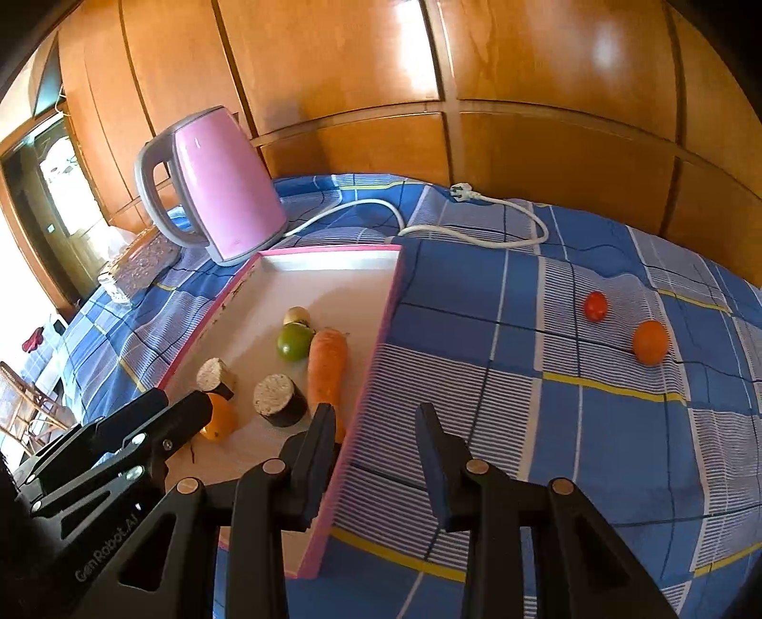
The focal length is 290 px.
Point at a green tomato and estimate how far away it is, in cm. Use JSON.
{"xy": [295, 338], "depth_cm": 23.1}
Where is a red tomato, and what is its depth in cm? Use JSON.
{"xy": [596, 306], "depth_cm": 21.2}
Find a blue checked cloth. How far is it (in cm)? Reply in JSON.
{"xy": [546, 392], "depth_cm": 19.1}
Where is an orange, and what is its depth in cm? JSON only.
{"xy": [223, 424], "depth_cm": 19.2}
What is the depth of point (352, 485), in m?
0.17
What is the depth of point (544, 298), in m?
0.25
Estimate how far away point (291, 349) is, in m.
0.23
